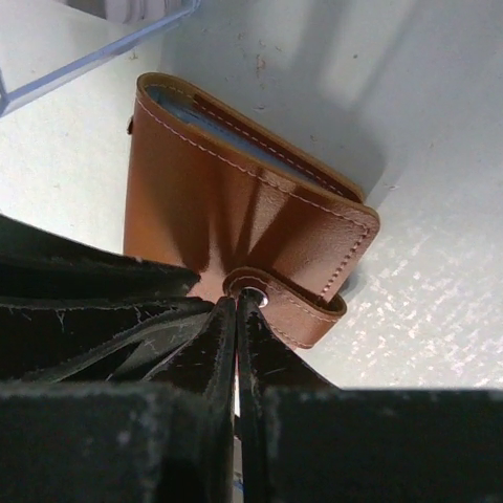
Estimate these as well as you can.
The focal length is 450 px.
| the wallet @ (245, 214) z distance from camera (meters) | 0.131 |
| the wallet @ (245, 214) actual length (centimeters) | 7.6 |
